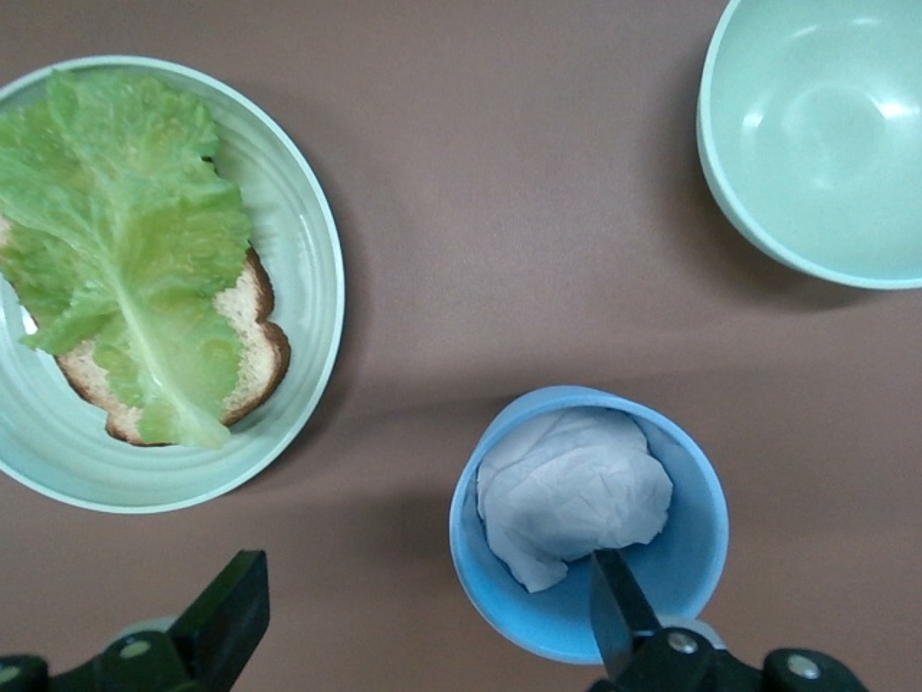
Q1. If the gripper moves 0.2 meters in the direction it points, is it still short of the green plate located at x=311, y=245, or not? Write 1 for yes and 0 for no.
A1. 0

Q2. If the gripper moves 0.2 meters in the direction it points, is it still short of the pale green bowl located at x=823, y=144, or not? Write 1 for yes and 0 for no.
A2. 0

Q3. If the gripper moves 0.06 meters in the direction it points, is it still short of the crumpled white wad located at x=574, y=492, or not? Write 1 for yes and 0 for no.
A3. 0

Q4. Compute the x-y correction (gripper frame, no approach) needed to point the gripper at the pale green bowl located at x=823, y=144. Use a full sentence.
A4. Aligning the claw with the pale green bowl located at x=823, y=144 in the gripper frame takes 6.4 inches to the right and 5.7 inches up.

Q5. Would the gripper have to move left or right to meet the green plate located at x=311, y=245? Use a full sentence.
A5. With respect to the fingers, the green plate located at x=311, y=245 is located on the left.

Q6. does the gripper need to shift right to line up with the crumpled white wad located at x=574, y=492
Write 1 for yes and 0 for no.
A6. 1

